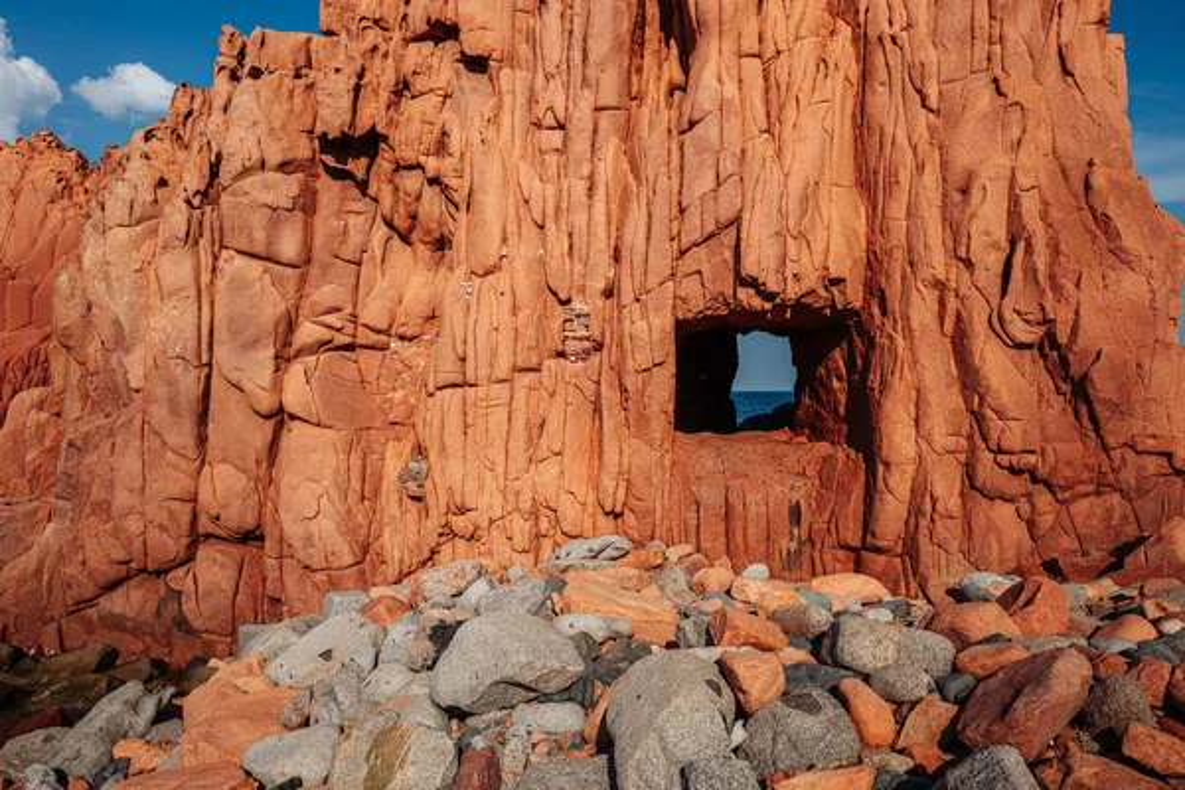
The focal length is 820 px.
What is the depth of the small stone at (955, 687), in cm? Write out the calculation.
Opposite edges: (938, 683), (978, 683)
Physical span ≈ 29.5 cm
Span in the image = 978 − 938 = 40 px
Distance from the camera = focal length × physical span ÷ span in the image = 820 × 29.5 ÷ 40 = 604.8 cm
